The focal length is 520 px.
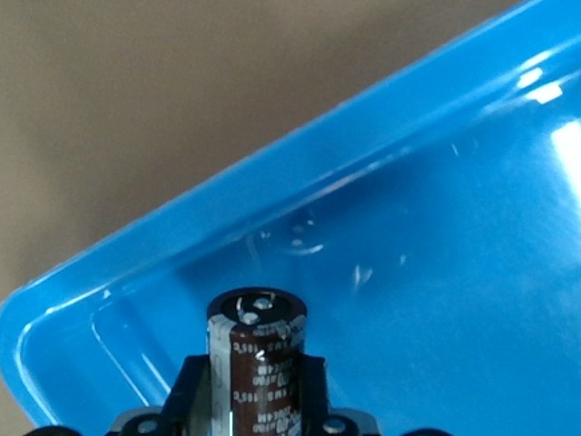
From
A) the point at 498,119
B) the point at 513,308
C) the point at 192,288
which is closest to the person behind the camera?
the point at 498,119

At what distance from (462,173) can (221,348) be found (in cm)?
8.6

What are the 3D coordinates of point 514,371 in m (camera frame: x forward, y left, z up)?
(0.172, -0.074, -0.051)

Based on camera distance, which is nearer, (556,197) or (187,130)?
(556,197)

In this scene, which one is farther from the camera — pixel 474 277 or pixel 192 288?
pixel 192 288

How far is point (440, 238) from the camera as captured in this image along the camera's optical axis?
0.160 metres

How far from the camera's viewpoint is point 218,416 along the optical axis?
15.2 cm

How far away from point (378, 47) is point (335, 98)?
0.019 metres

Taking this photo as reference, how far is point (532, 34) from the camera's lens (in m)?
0.107

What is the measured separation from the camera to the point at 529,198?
0.150 m

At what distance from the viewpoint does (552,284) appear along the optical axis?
0.158m

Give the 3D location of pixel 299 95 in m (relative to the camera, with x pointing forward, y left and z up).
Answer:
(0.158, -0.003, 0.037)

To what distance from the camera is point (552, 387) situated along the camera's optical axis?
0.560 ft

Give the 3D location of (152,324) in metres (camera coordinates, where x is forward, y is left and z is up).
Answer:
(0.202, 0.054, -0.041)

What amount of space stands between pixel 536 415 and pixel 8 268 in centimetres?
20.9

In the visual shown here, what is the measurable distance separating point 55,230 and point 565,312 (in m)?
0.182

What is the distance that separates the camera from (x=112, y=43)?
16.6 centimetres

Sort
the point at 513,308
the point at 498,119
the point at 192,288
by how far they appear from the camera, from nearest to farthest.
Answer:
1. the point at 498,119
2. the point at 513,308
3. the point at 192,288

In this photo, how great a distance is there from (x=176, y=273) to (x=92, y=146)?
0.054 m

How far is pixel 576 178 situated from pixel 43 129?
17.5 centimetres

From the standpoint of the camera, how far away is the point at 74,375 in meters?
0.201

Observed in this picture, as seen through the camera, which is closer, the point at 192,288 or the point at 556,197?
the point at 556,197

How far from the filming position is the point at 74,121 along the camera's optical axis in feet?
0.591
